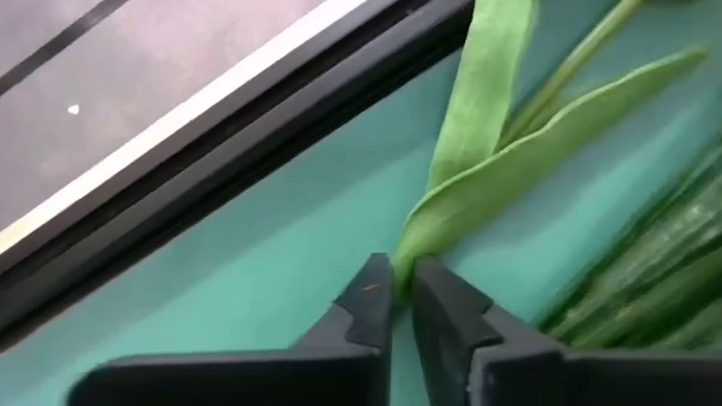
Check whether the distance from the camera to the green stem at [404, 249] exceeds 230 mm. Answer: No.
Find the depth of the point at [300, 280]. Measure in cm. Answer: 12.0 cm.
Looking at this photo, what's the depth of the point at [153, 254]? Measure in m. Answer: 0.135 m.
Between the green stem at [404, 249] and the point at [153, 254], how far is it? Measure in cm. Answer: 8.7 cm.
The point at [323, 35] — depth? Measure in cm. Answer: 12.0 cm.
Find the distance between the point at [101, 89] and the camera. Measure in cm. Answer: 140.6 cm.
